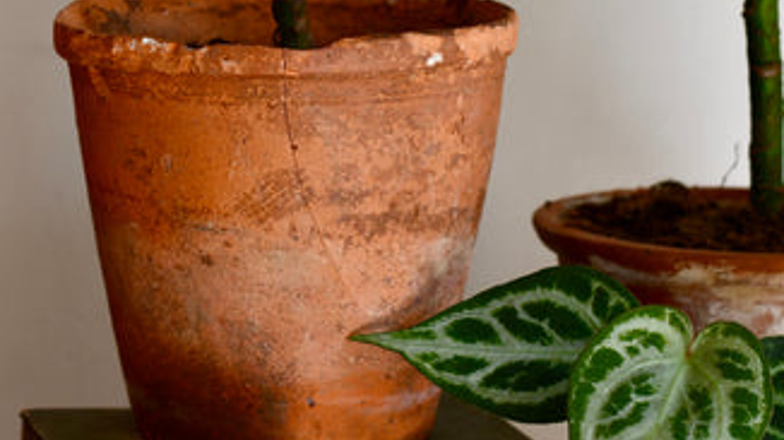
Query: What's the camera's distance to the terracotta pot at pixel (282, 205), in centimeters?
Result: 96.1 centimeters
